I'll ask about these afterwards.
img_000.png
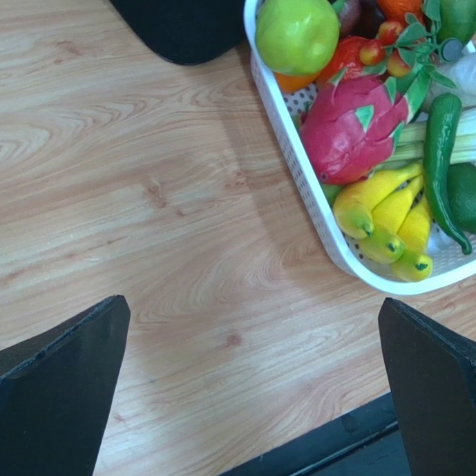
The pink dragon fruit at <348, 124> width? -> 8.6 cm
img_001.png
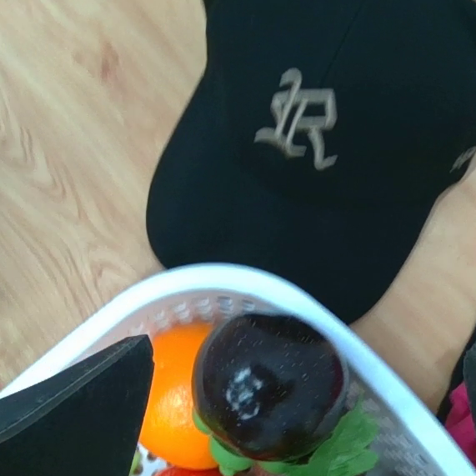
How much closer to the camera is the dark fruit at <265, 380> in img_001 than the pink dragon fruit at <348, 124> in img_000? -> 19.7 cm
